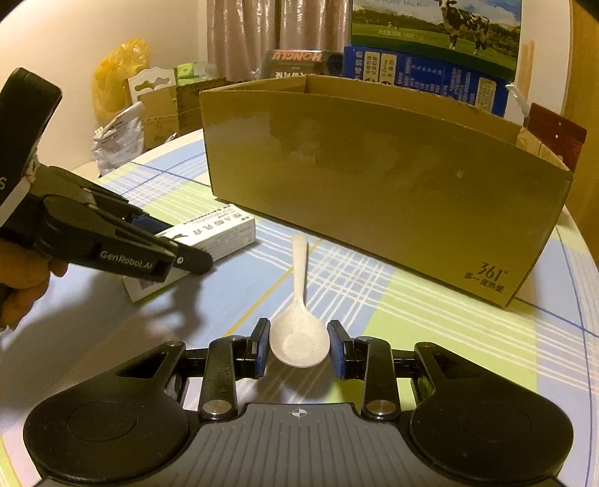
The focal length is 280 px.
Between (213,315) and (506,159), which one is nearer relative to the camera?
(506,159)

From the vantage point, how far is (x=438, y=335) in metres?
0.179

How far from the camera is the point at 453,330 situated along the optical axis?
182 millimetres

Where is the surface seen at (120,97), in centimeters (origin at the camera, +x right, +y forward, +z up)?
(-92.5, 106.8, 83.5)

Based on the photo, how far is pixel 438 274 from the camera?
0.217 metres

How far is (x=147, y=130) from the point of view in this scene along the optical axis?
3.493 feet

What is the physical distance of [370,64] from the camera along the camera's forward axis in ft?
1.221

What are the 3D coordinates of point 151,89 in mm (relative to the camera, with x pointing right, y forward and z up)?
(-782, 1158, 899)

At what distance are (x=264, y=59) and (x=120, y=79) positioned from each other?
3.765 feet

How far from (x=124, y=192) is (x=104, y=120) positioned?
1306 mm

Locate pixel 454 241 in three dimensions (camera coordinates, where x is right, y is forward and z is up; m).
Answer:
(0.121, 0.193, 0.012)

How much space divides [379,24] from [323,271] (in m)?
0.409

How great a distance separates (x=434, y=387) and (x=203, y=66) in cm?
158.5

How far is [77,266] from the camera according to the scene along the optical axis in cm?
22.2

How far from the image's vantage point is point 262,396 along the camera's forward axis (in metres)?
0.147

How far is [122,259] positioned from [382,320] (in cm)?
17.1

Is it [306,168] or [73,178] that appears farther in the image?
[306,168]

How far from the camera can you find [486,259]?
0.600 ft

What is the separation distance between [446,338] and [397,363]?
122 millimetres

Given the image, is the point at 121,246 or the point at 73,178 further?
the point at 73,178

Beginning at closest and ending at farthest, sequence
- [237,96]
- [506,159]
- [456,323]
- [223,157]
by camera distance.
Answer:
[506,159], [456,323], [237,96], [223,157]

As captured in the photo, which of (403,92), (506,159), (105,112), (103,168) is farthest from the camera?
(105,112)

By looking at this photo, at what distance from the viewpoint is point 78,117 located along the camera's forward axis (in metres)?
1.067
